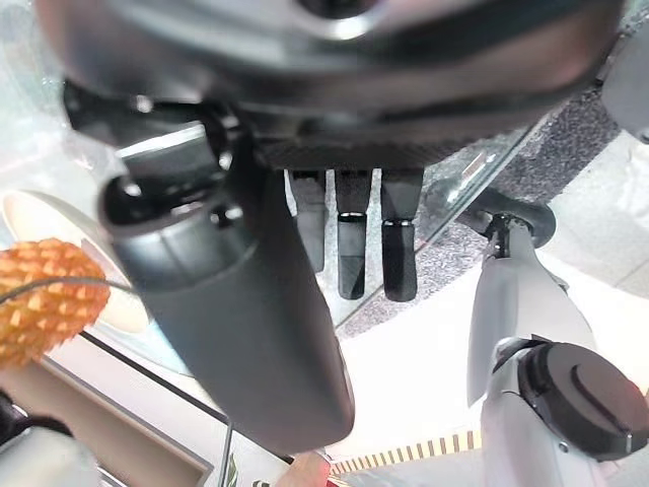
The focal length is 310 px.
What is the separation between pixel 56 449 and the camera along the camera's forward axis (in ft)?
0.515

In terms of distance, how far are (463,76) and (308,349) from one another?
0.056m

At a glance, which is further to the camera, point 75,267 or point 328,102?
point 75,267

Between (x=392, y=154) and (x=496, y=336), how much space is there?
0.248 m

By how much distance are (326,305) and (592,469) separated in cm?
21.5

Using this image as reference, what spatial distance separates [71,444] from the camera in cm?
16.4

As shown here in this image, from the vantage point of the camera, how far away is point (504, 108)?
48 millimetres

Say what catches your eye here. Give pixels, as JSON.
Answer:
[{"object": "pineapple", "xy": [46, 305]}]

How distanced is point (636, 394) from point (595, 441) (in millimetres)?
53

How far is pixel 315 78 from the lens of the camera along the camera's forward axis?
4.3 centimetres

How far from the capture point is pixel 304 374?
68 millimetres

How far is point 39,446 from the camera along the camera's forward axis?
15.4cm

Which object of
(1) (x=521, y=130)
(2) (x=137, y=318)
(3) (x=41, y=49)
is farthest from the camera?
(2) (x=137, y=318)

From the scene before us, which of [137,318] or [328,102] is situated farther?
[137,318]

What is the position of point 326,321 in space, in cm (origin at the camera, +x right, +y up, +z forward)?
(0.1, -1.6, 7.4)

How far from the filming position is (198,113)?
47mm

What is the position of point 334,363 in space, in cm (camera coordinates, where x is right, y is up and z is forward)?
(0.3, -2.8, 7.8)

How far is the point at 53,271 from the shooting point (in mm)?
231
